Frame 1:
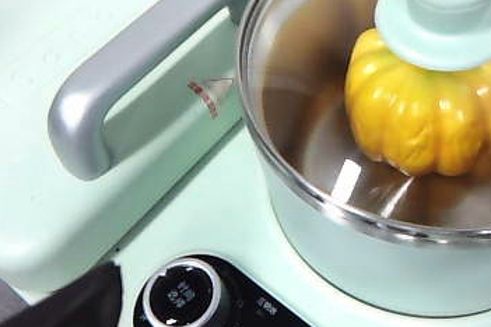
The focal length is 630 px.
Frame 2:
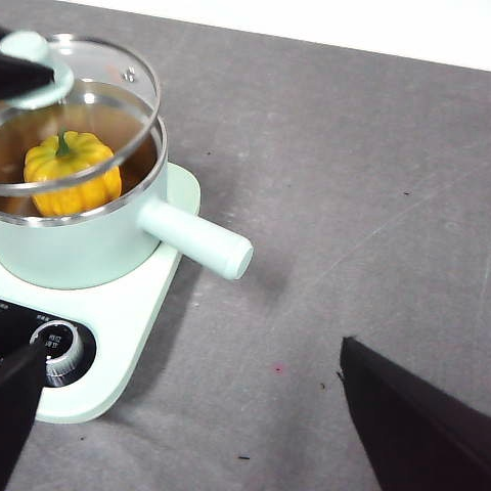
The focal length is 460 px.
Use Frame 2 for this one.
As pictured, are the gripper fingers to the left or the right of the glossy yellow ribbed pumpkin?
right
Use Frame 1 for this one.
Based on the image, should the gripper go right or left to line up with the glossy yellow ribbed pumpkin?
right
